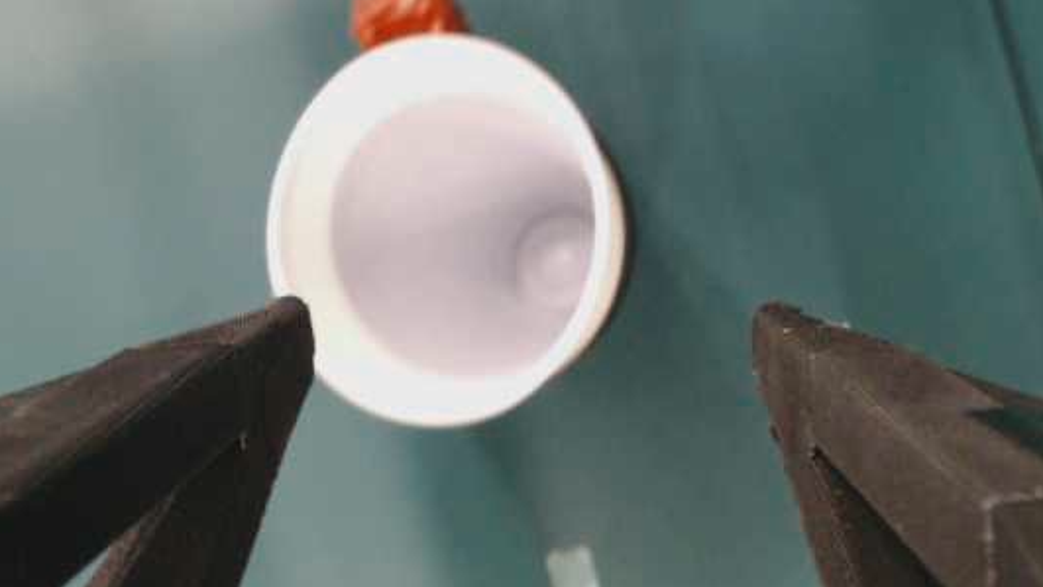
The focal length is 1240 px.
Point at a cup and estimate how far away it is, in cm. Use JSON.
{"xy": [450, 226], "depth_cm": 29.5}
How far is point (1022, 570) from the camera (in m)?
0.064
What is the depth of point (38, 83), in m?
0.340
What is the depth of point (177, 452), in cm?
9.0
